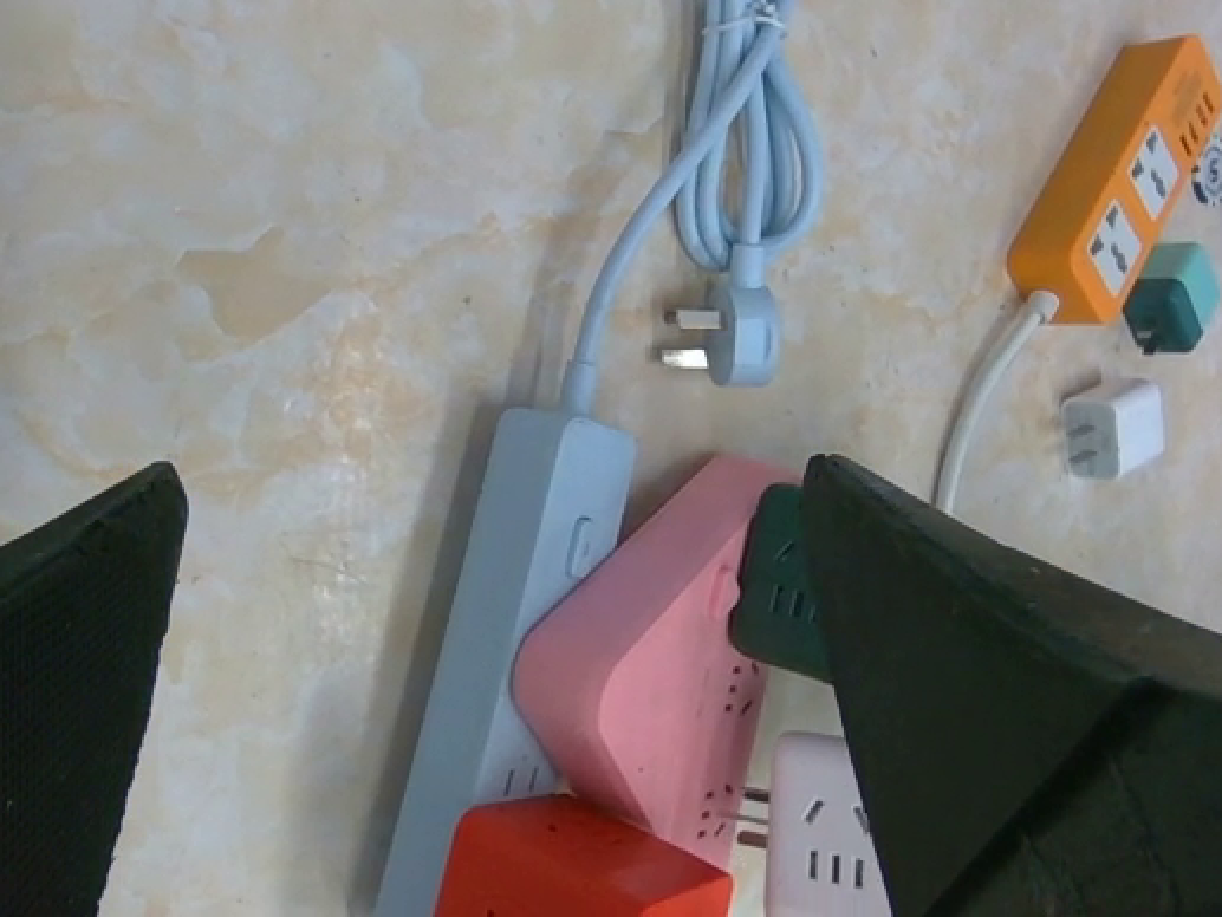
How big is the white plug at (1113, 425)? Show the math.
Physical size ≈ 4.6 cm
Edge pixels: (1107, 380), (1121, 474)
Size in pixels = sqrt((1121 - 1107)^2 + (474 - 380)^2) = 95 px
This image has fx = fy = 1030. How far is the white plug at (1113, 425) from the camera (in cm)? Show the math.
Distance = focal length * physical size / size in pixels = 1030 * 4.6 / 95 = 49.9 cm
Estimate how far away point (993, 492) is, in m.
0.477
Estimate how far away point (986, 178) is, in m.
0.463
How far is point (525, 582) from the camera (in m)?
0.292
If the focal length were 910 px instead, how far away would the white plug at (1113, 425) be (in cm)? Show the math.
Distance = focal length * physical size / size in pixels = 910 * 4.6 / 95 = 44.1 cm
